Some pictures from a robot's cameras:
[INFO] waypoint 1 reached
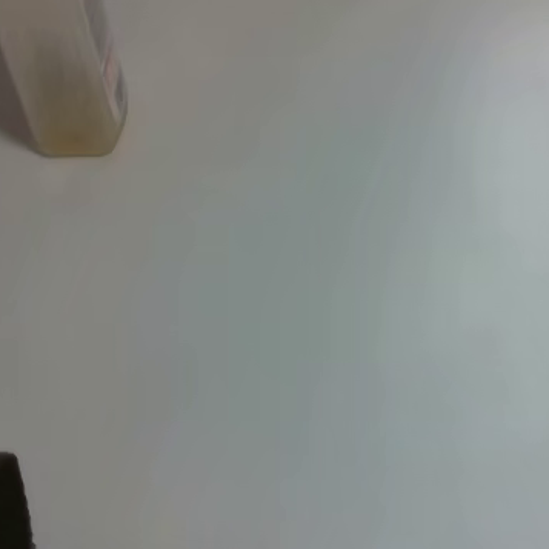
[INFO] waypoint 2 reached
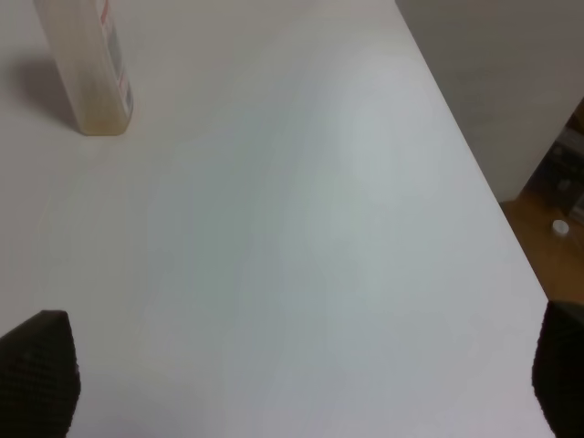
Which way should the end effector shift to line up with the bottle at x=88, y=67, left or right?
left

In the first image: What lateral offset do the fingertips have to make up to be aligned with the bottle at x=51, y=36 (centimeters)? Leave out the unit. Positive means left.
15.7

